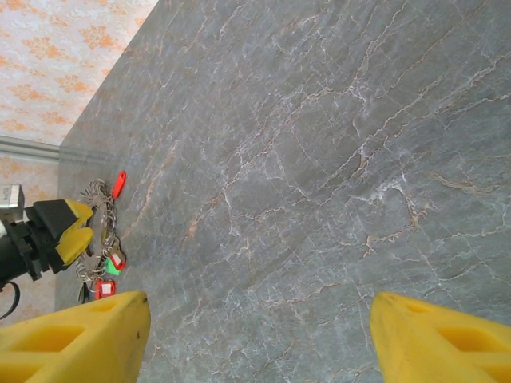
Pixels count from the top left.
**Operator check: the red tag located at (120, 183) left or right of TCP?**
left

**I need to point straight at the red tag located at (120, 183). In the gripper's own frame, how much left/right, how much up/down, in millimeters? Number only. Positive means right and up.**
-209, -125

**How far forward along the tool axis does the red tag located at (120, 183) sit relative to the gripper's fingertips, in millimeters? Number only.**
357

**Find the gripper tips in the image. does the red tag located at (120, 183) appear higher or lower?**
higher

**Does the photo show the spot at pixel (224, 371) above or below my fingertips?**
below

